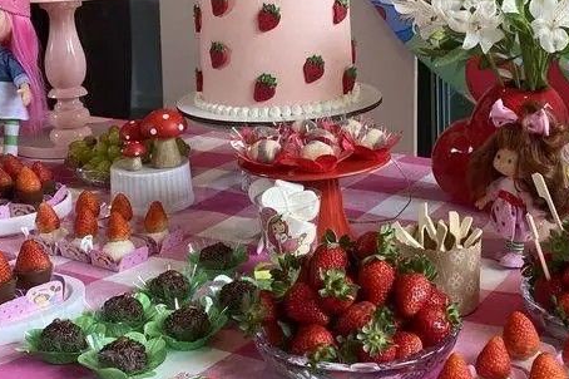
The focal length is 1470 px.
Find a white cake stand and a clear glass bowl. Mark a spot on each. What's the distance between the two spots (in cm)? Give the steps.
White cake stand: pixel (231, 121), depth ≈ 178.1 cm
Clear glass bowl: pixel (355, 372), depth ≈ 132.7 cm
Gap across the image ≈ 26.2 cm
Depth gap = 178.1 − 132.7 = 45.4 cm
Straight-line distance = √(gap across the image² + depth gap²) = √(26.2² + 45.4²) = 52.4 cm
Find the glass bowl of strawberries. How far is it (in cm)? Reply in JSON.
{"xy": [352, 315], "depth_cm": 134.5}
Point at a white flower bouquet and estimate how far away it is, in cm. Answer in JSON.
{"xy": [519, 10], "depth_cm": 167.9}
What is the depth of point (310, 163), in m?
1.644
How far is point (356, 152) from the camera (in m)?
1.686
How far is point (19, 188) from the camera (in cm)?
183.7
